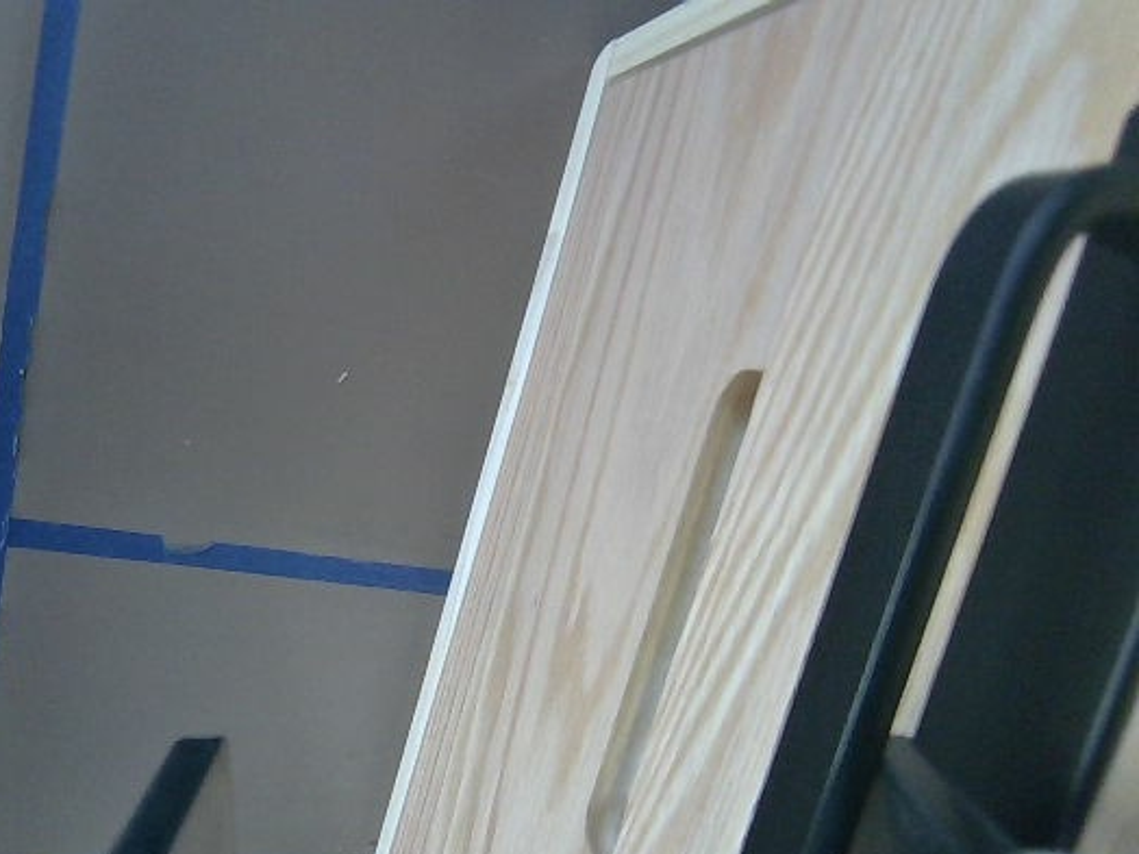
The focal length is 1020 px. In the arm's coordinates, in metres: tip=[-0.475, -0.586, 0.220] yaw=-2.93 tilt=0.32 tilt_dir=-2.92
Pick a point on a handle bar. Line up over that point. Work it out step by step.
Handle bar: at (966, 435)
Spot straight below the gripper: (311, 510)
Offset right in the image ~ 0.038 m
Offset up in the image ~ 0.054 m
Image right, in the arm's axes = (cos(yaw), sin(yaw)) = (cos(-2.93), sin(-2.93)) = (-0.978, -0.210)
Image up, in the arm's axes = (-sin(yaw), cos(yaw)) = (0.210, -0.978)
Move = offset right * image right + offset up * image up = 0.038 * (-0.978, -0.210) + 0.054 * (0.210, -0.978) = (-0.026, -0.061) m
Goal = tip + move = (-0.475, -0.586) + (-0.026, -0.061) = (-0.501, -0.647) m
Distance to move = sqrt((-0.026)**2 + (-0.061)**2) = 0.066 m
Lined up already (within 0.02 m)? 0.066 >= 0.02, so no
